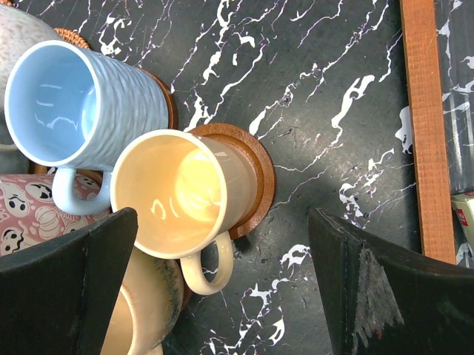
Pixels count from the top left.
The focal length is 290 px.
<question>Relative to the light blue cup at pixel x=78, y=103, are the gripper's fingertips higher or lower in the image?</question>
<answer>In the image, the gripper's fingertips appear lower than the light blue cup at pixel x=78, y=103.</answer>
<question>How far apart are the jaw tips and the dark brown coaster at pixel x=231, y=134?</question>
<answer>12.8 centimeters away.</answer>
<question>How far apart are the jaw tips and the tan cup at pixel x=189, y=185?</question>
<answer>8.1 centimeters away.</answer>
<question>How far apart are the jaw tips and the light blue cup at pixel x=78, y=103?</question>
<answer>20.0 centimeters away.</answer>
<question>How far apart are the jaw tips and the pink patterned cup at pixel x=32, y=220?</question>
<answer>15.6 centimeters away.</answer>
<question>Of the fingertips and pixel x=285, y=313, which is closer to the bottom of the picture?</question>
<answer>Pixel x=285, y=313 is closer to the bottom edge than the fingertips.</answer>
